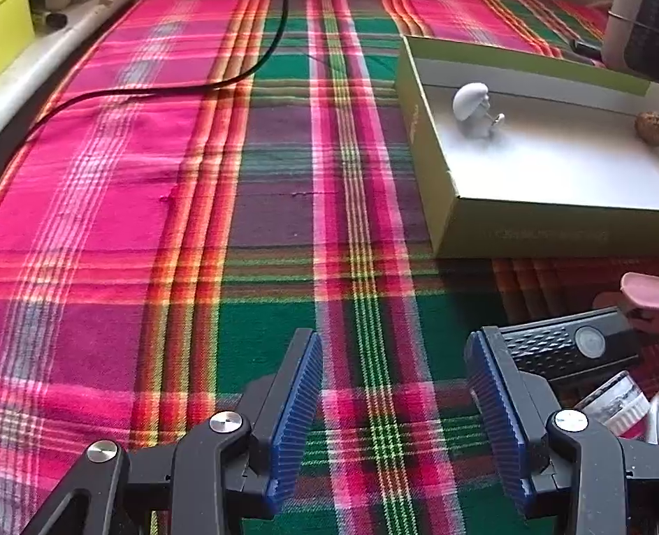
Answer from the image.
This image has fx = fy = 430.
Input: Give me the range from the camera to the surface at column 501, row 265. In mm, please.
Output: Along the camera's viewing axis, the surface at column 501, row 265 is 178 millimetres out.
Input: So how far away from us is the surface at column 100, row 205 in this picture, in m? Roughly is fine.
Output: The z-distance from the camera to the surface at column 100, row 205 is 0.19 metres.
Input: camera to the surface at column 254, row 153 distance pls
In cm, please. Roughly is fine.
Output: Measured from the camera, the surface at column 254, row 153 is 21 centimetres away.
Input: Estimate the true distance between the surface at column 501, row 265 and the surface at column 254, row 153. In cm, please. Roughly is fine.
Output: A string stretched from the surface at column 501, row 265 to the surface at column 254, row 153 would measure 13 centimetres.
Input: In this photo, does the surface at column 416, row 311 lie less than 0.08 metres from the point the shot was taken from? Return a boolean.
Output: False
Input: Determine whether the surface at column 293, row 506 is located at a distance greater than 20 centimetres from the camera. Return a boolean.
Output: False
